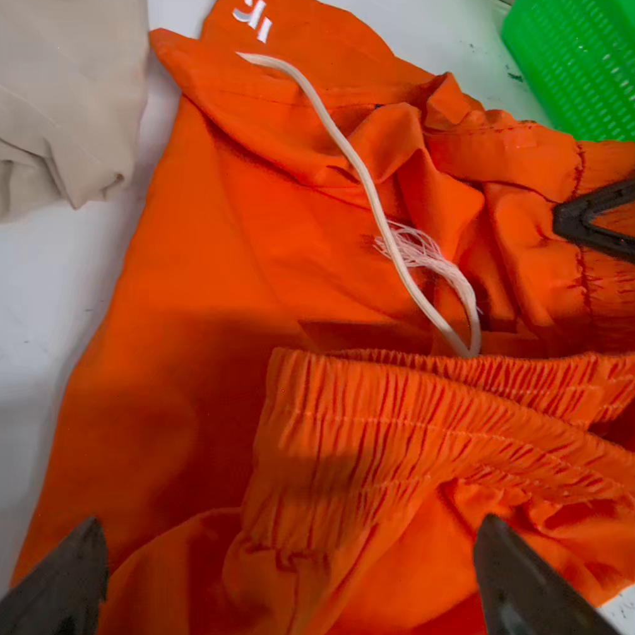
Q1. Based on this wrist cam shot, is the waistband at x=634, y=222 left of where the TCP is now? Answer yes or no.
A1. no

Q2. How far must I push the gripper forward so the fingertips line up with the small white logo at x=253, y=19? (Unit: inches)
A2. about 10.2 in

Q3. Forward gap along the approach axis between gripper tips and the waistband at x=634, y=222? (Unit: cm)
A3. about 15.2 cm

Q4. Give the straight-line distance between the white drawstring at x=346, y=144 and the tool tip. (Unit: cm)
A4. about 19.0 cm

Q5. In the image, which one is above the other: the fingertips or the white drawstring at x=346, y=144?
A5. the white drawstring at x=346, y=144

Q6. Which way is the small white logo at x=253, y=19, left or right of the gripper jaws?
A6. left

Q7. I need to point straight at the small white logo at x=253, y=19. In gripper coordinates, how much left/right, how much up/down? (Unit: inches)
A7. left: 0.7 in, up: 4.4 in

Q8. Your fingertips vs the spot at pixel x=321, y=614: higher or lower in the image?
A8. higher

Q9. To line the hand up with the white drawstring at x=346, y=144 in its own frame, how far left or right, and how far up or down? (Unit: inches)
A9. right: 1.4 in, up: 2.0 in

